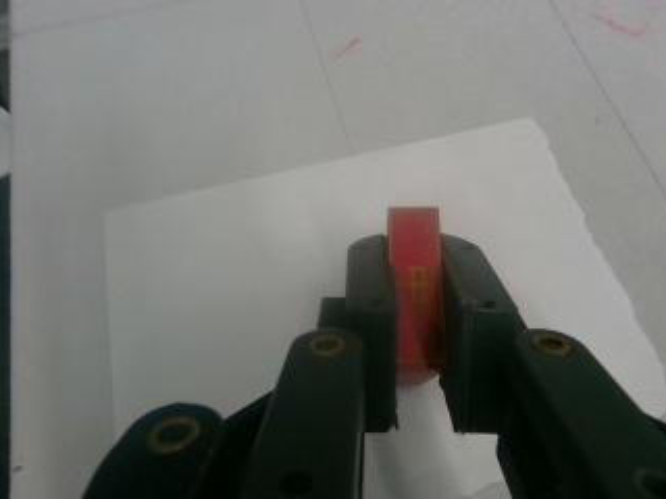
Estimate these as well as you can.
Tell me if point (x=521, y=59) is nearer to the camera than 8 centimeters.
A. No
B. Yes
A. No
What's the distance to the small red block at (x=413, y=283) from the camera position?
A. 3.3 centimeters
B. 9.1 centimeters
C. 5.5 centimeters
B. 9.1 centimeters
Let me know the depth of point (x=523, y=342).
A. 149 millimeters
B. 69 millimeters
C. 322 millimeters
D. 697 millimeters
B. 69 millimeters
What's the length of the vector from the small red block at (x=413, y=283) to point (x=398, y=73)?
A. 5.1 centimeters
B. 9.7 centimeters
B. 9.7 centimeters
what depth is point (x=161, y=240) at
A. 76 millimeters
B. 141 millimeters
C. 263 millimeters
B. 141 millimeters
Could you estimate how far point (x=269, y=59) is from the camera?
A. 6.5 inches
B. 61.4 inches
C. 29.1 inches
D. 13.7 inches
A. 6.5 inches
